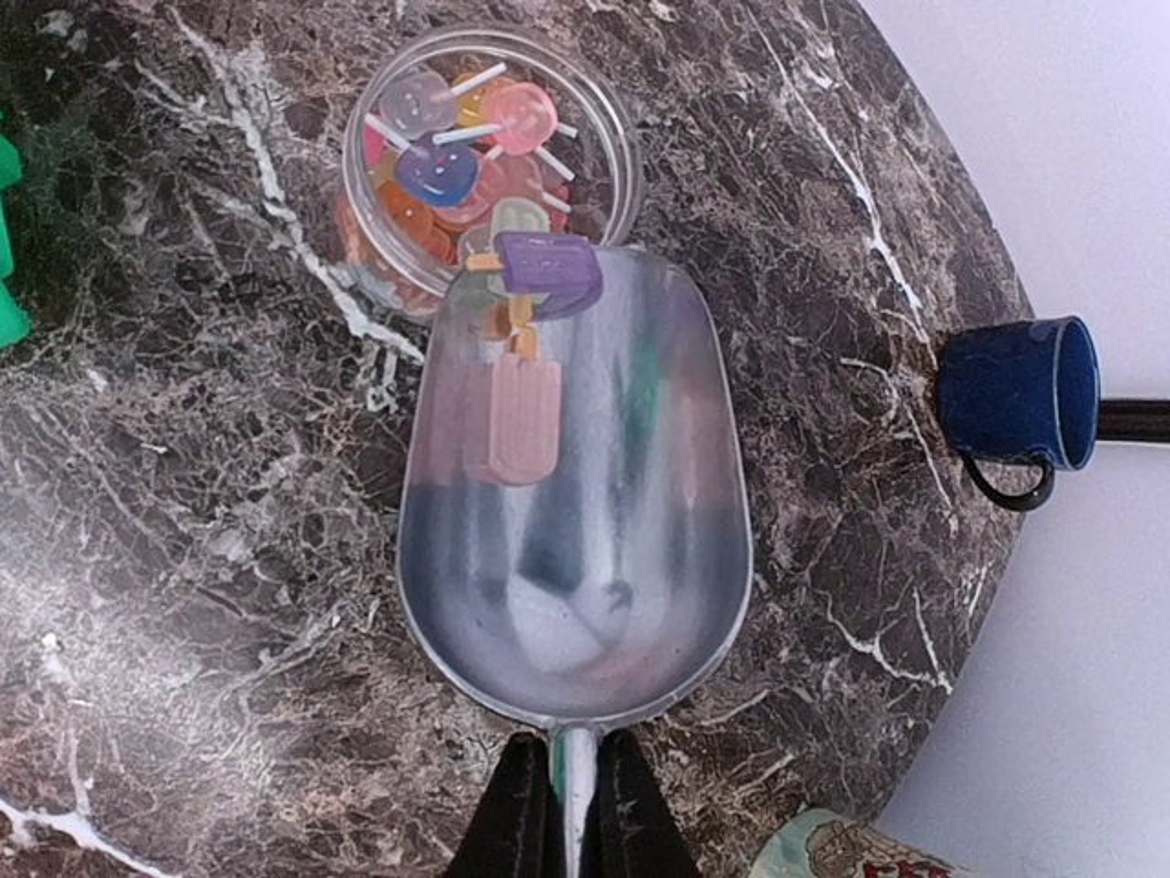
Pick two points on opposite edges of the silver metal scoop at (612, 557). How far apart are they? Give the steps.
Physical span ≈ 5.7 cm
Opposite edges: (403, 594), (749, 534)
Span in the image = √((749 − 403)² + (594 − 534)²) = 351 px
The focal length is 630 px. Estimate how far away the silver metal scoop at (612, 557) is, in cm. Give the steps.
Depth = focal length × physical span ÷ span in the image = 630 × 5.7 ÷ 351 = 10.2 cm
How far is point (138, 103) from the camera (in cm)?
15.6
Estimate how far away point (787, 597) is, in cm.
28.4
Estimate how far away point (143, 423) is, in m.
0.166
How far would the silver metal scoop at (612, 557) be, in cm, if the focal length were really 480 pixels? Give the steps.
Depth = focal length × physical span ÷ span in the image = 480 × 5.7 ÷ 351 = 7.8 cm
